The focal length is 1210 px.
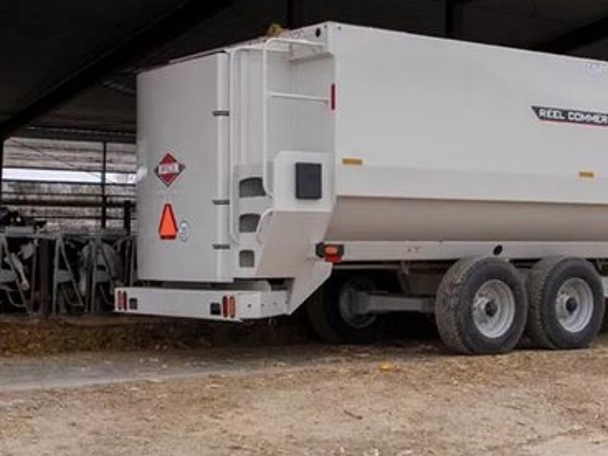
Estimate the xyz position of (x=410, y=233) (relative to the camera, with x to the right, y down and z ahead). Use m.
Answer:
(1.01, 0.05, 11.33)

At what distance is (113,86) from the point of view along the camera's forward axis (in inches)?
938

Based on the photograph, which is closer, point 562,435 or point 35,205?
point 562,435

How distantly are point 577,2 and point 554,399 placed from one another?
11923 mm

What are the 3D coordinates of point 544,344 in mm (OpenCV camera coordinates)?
(2437, 1182, 12076)

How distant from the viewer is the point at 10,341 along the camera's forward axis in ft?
41.4

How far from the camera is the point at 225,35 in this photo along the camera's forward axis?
832 inches

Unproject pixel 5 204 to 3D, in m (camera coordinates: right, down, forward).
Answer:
(-6.75, -0.54, 28.09)

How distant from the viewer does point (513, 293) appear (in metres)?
11.9

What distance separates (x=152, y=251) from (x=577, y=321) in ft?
14.5

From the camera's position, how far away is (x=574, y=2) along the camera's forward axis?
1952 centimetres

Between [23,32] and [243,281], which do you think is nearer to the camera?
[243,281]

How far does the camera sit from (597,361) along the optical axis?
35.8ft

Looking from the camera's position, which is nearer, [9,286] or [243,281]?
[243,281]

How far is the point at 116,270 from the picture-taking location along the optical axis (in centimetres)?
1451

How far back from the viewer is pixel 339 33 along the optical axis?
1068 cm

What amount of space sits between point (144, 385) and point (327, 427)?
208 cm

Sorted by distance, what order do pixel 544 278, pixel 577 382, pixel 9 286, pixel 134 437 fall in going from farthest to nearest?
pixel 9 286 → pixel 544 278 → pixel 577 382 → pixel 134 437

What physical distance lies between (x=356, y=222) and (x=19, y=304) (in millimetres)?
5185

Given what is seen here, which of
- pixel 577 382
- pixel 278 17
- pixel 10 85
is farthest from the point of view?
pixel 10 85

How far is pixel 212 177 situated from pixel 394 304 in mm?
2583

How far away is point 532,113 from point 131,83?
42.3 feet

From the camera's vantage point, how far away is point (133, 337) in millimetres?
13197
